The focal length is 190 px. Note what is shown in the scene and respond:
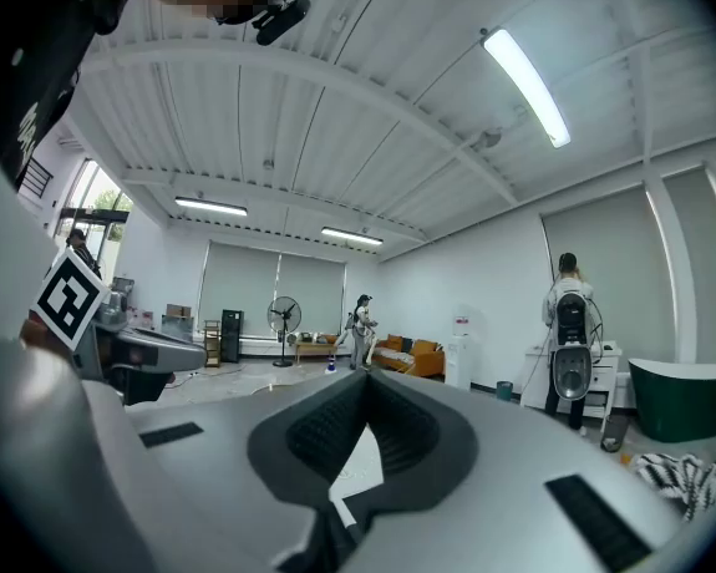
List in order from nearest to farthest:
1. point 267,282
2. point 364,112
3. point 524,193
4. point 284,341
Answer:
point 364,112 < point 524,193 < point 284,341 < point 267,282

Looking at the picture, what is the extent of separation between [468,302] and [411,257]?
1743 millimetres

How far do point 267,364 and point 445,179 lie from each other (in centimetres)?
432.5

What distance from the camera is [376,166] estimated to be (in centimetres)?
192.5

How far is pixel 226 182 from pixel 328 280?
3.10 m

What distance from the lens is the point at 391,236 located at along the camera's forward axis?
12.764 feet

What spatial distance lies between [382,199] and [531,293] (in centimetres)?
245.6

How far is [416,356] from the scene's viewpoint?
2.88 m

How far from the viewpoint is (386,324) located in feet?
15.39

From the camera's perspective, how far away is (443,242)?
3271 millimetres

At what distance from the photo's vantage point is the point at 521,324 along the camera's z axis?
6.347 feet

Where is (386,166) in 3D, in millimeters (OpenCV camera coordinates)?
(316, -1393, 1911)

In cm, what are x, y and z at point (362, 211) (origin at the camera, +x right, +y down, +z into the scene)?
(7.3, -124.9, 295.4)

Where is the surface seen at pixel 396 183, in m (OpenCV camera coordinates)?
(0.490, -1.340, 2.201)

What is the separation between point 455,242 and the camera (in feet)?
9.97

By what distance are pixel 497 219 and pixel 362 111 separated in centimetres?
241.9

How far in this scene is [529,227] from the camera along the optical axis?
1.88 m

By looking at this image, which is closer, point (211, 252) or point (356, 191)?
point (356, 191)

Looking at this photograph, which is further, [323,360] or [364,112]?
[323,360]

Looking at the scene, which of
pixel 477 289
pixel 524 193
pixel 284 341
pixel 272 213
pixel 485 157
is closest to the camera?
pixel 485 157

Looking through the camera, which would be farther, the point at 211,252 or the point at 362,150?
the point at 211,252

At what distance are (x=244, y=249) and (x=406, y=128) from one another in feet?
13.36

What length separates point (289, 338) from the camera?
399.8 cm
